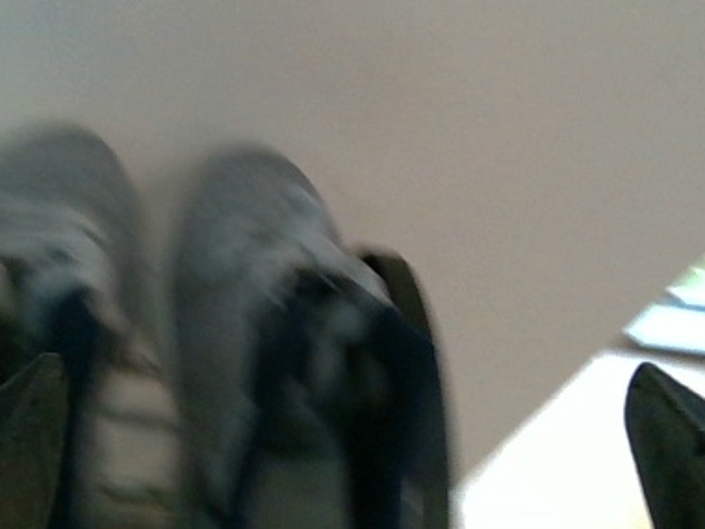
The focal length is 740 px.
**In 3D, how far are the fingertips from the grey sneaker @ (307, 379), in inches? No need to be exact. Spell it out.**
five inches

